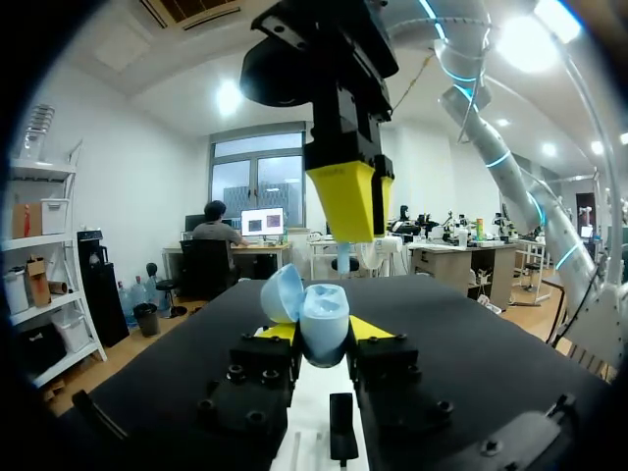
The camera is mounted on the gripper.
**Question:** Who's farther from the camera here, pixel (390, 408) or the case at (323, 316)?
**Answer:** The case at (323, 316)

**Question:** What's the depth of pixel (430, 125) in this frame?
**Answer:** 248.3 cm

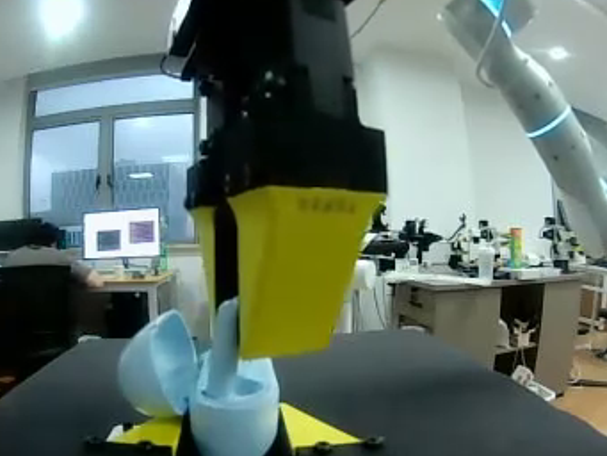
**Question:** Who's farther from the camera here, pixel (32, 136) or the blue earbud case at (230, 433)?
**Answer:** Pixel (32, 136)

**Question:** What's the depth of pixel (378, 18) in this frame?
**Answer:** 241.9 cm

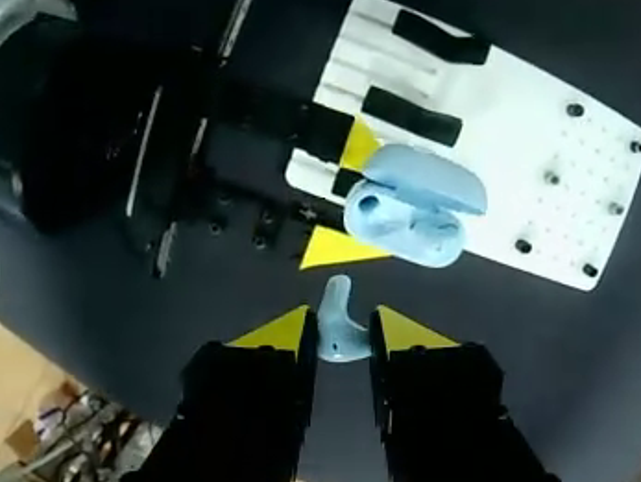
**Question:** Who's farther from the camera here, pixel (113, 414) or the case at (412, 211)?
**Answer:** Pixel (113, 414)

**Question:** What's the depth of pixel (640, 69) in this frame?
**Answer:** 24.3 cm

